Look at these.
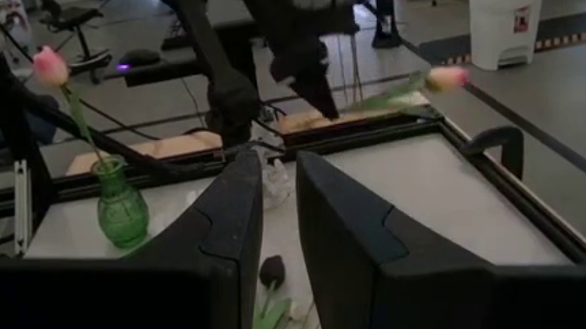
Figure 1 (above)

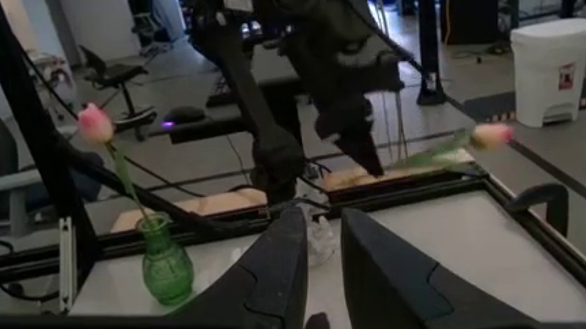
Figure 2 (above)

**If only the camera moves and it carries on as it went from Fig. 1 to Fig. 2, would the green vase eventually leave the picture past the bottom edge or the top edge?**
The bottom edge.

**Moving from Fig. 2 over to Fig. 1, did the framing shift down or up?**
Down.

